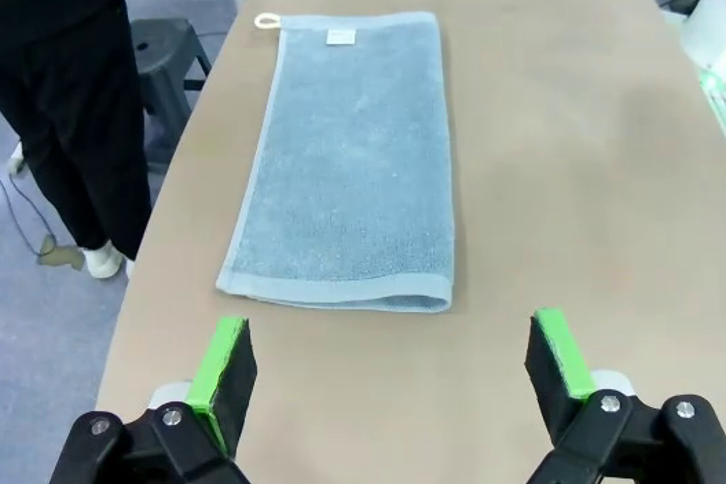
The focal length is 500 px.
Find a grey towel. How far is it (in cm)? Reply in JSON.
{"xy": [351, 160], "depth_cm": 44.7}
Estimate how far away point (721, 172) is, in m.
0.463
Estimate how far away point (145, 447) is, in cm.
8.7
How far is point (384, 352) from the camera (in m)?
0.346
